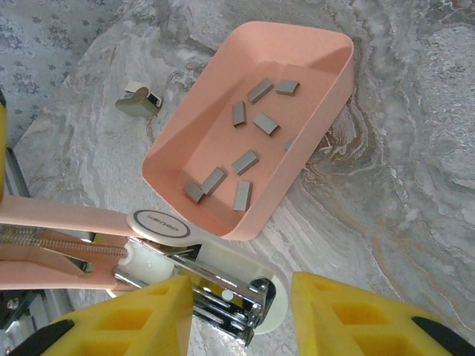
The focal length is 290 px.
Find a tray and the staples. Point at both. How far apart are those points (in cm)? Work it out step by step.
Tray: pixel (326, 96), depth ≈ 20.1 cm
Staples: pixel (245, 161), depth ≈ 26.0 cm
Gap across the image ≈ 6.9 cm
Depth gap = 26.0 − 20.1 = 5.9 cm
Straight-line distance = √(gap across the image² + depth gap²) = √(6.9² + 5.9²) = 9.1 cm
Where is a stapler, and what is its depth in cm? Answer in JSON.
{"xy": [219, 293], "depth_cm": 9.2}
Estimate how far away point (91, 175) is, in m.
0.390
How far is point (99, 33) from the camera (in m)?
0.575
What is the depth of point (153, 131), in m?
0.358
